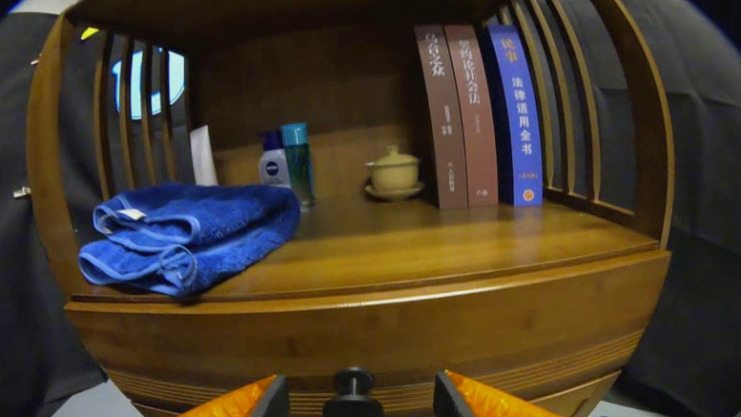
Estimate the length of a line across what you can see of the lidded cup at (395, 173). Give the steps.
True size ≈ 6.7 cm
Edges: (368, 173), (418, 173)
Size in pixels = 418 - 368 = 50 px
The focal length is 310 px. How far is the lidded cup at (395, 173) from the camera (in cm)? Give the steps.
Depth = focal length · true size / size in pixels = 310 · 6.7 / 50 = 41.5 cm
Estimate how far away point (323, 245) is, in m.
0.267
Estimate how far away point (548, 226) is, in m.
0.246
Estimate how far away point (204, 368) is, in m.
0.194
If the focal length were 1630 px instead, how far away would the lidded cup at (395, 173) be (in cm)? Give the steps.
Depth = focal length · true size / size in pixels = 1630 · 6.7 / 50 = 218.4 cm
